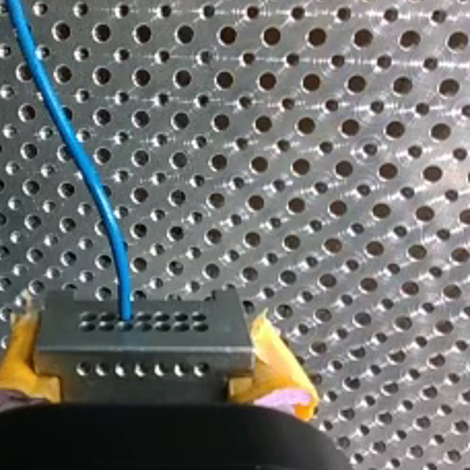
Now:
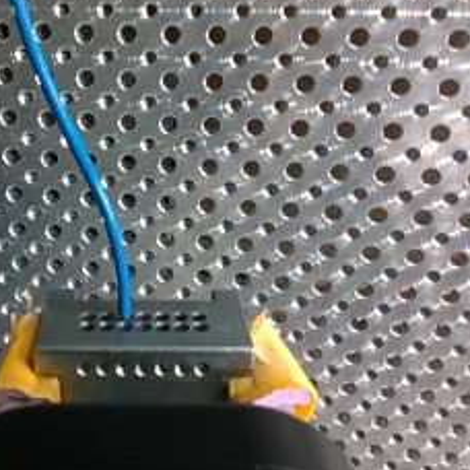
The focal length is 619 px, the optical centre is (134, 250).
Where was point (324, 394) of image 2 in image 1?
[328, 390]
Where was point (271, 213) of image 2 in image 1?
[277, 208]
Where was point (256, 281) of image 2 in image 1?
[263, 275]
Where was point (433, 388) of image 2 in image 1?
[436, 384]
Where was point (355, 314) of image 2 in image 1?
[359, 309]
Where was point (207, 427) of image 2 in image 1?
on the gripper
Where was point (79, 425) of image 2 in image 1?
on the gripper
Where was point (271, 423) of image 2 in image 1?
on the gripper
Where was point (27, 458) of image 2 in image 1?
on the gripper
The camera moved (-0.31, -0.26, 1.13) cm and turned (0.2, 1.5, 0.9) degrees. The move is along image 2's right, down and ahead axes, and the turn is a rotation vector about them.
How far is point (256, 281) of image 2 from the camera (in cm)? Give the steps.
Same point in image 1: (263, 275)
Lens distortion: small
Corrected for the turn = (263, 275) rotated by (-0.2, -1.5, -0.9) degrees = (247, 275)
Parallax in x = 247 - 256 = -9 px, too small to triangulate
Depth: about 32.0 cm
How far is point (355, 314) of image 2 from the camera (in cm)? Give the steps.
Same point in image 1: (359, 309)
Lens distortion: small
Corrected for the turn = (359, 309) rotated by (-0.2, -1.5, -0.9) degrees = (342, 307)
Parallax in x = 342 - 355 = -13 px
Pixels from centre = 342 - 134 = 208 px
Depth = (focal length * move right - pixels from centre * move ahead) / parallax = (619 * (-0.31) - 208 * 1.13) / (-13) = (-191.89 - 235.04) / (-13) = -426.93 / (-13) = 32.8 cm
